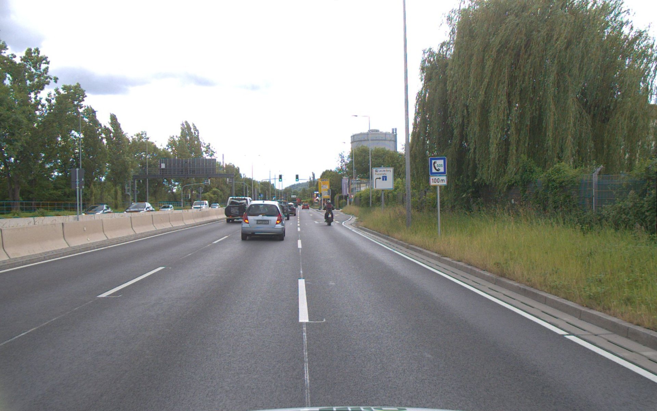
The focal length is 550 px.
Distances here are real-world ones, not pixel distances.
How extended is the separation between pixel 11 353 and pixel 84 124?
64.4 metres

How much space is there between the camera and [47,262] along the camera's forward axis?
13700mm

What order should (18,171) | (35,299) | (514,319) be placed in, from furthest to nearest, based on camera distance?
1. (18,171)
2. (35,299)
3. (514,319)

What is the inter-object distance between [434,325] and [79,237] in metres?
14.7

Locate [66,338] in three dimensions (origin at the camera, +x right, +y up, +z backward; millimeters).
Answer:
(-3035, -1474, -6279)

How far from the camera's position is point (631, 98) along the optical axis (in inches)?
955

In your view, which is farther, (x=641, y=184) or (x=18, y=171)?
(x=18, y=171)

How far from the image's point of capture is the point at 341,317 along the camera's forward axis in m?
7.60

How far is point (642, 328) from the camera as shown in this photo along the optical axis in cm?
634

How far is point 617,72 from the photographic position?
24.8m

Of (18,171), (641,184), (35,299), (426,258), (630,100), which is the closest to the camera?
(35,299)

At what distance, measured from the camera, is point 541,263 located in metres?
10.1

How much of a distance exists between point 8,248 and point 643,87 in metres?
25.8

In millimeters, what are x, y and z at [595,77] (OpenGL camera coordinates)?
(11522, 5229, -24300)

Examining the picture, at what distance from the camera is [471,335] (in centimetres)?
662

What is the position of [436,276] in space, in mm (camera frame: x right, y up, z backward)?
(2202, -1521, -11900)

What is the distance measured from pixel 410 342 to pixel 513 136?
17.9 meters

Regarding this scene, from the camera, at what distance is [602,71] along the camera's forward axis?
25.7 meters

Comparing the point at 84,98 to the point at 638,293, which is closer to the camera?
the point at 638,293

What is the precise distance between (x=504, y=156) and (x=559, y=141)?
2.42 meters

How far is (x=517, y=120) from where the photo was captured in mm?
22471

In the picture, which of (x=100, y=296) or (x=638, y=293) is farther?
(x=100, y=296)

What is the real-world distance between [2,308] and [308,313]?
4.38 m
